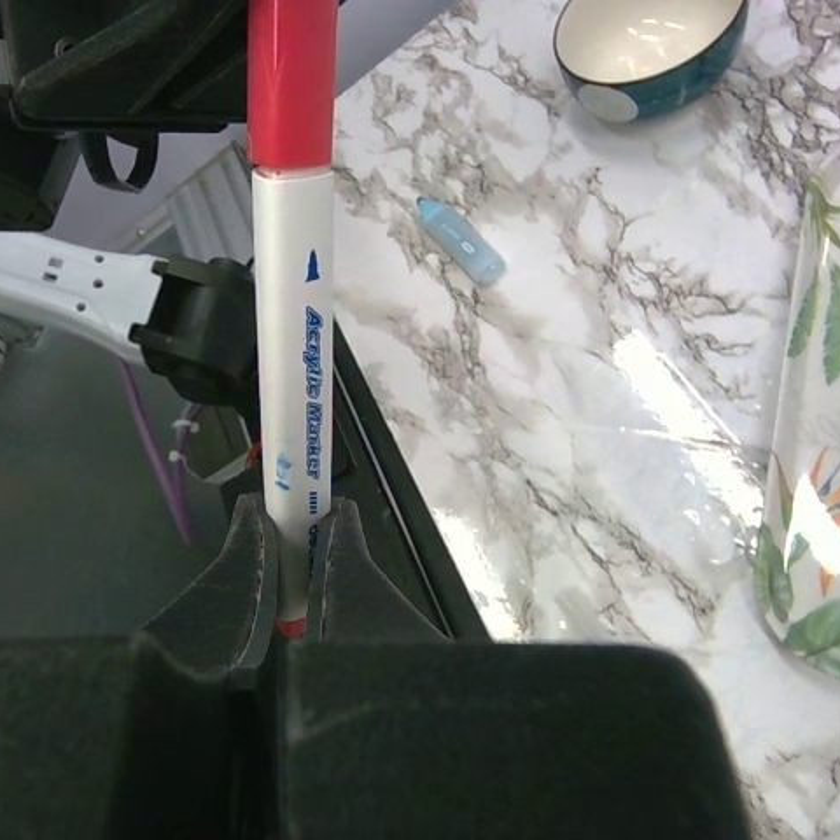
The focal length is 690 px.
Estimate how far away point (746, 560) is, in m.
0.36
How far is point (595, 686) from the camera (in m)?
0.03
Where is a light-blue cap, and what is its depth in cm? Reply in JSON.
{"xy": [462, 240], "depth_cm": 50.4}
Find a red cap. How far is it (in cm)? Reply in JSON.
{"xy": [293, 79], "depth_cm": 9.2}
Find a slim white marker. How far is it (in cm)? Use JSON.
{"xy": [296, 333], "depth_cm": 10.9}
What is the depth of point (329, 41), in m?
0.09
